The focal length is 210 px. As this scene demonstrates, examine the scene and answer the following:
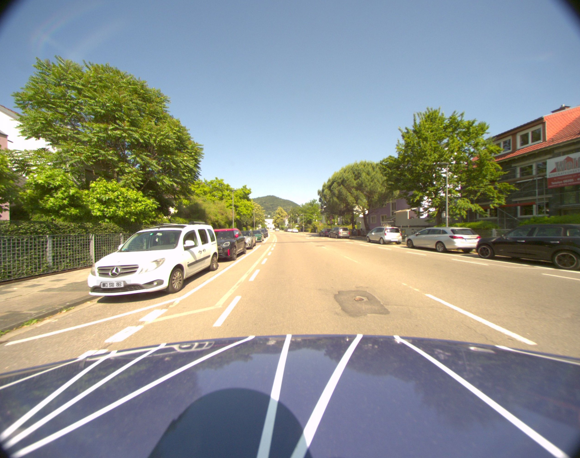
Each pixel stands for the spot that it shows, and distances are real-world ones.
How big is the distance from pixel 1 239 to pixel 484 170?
24.9m

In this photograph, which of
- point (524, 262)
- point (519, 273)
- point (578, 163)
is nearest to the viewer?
point (519, 273)

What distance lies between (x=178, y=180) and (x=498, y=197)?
76.2 ft

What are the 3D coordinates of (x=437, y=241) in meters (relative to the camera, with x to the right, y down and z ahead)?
(8.57, 0.71, 12.20)

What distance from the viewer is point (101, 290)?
4.27 m

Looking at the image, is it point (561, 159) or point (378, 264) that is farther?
point (561, 159)

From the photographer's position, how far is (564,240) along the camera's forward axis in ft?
23.4

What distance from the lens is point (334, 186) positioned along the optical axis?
2892cm

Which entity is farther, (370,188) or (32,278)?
(370,188)

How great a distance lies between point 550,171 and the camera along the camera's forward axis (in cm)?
1462

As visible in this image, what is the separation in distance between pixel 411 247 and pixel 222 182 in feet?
87.0

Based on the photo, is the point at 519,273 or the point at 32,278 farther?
the point at 519,273

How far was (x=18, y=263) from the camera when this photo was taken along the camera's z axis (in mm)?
6088

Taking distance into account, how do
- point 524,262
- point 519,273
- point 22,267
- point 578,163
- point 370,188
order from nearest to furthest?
point 22,267, point 519,273, point 524,262, point 578,163, point 370,188

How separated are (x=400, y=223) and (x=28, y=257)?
33569 millimetres

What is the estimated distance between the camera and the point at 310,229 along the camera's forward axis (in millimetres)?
66795

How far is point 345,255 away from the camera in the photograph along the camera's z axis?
39.6 ft

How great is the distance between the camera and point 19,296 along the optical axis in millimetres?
5323

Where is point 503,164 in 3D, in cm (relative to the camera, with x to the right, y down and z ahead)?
(1848, -558, 1828)

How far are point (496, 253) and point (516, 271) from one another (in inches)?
75.4

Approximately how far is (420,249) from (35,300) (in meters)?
17.8

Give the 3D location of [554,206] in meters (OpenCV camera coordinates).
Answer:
(18.98, -1.59, 15.13)

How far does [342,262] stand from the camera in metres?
9.52
